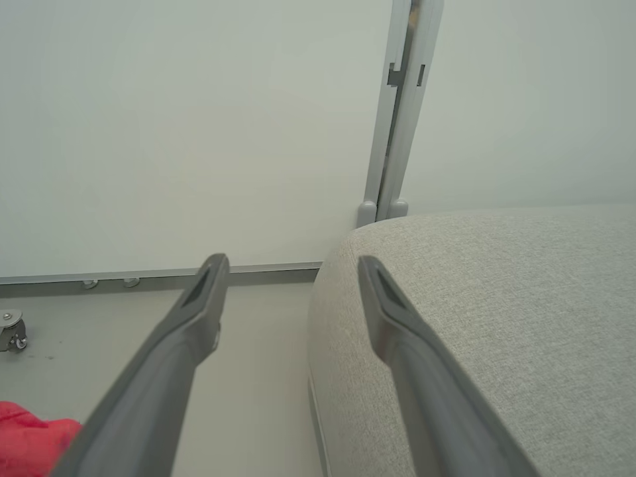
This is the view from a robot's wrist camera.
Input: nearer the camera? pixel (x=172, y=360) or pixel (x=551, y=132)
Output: pixel (x=172, y=360)
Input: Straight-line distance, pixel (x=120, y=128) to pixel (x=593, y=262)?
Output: 0.680 meters
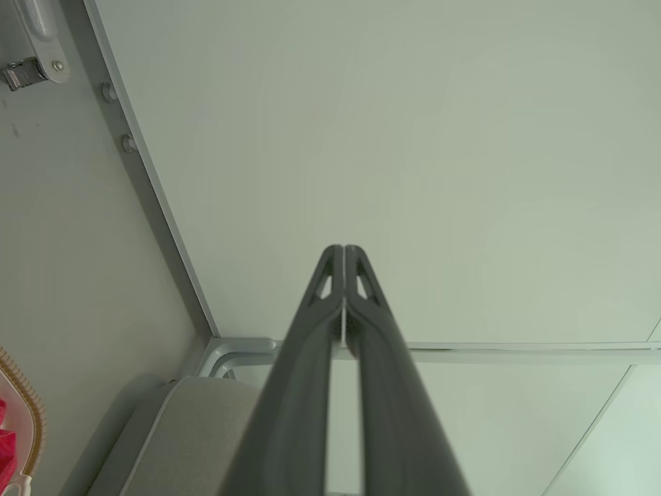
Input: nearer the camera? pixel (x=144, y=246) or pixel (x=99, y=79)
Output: pixel (x=99, y=79)
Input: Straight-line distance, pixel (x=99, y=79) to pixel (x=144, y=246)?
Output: 0.347 meters
